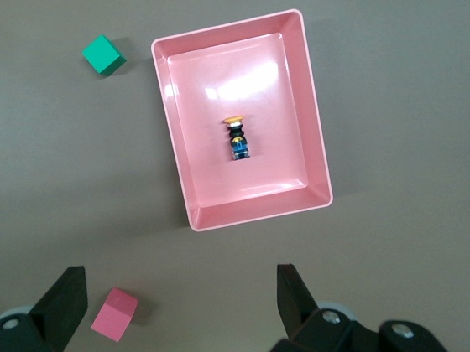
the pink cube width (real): 0.060m
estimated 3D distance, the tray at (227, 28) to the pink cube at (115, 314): 0.552m
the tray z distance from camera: 0.514m
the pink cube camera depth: 0.609m
